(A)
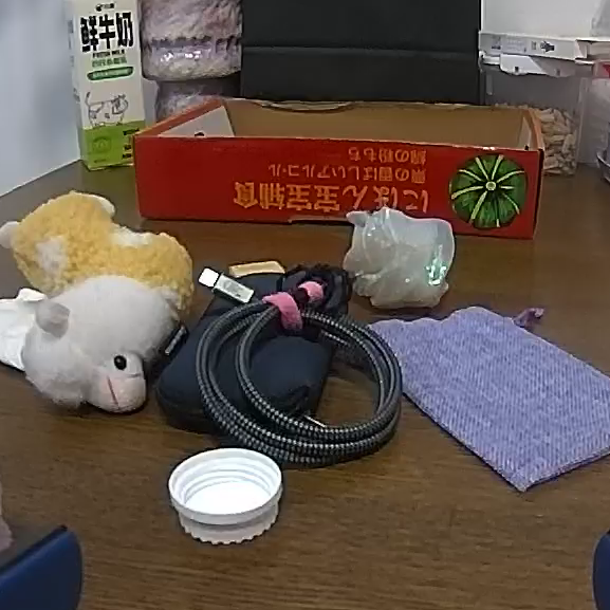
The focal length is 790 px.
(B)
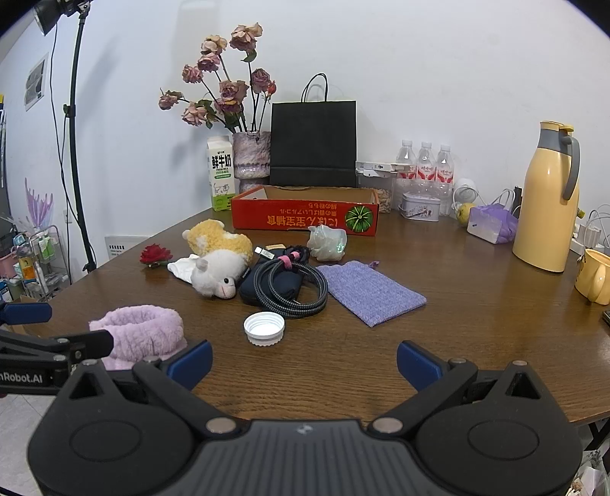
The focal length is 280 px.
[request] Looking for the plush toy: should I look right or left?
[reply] Left.
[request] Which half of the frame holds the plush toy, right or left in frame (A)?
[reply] Left.
